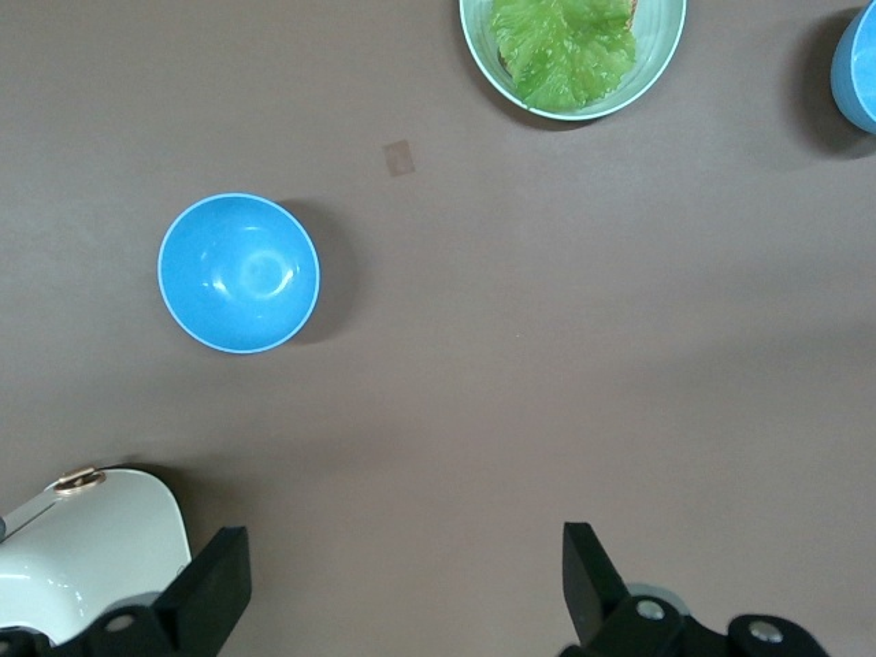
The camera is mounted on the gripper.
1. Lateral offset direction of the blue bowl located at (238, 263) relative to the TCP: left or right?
left
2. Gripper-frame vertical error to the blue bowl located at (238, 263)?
up: 3.9 inches
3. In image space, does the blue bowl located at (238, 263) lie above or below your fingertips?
above
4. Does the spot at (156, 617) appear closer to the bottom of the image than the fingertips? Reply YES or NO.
YES
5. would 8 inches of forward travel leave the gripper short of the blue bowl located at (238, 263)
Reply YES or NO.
YES
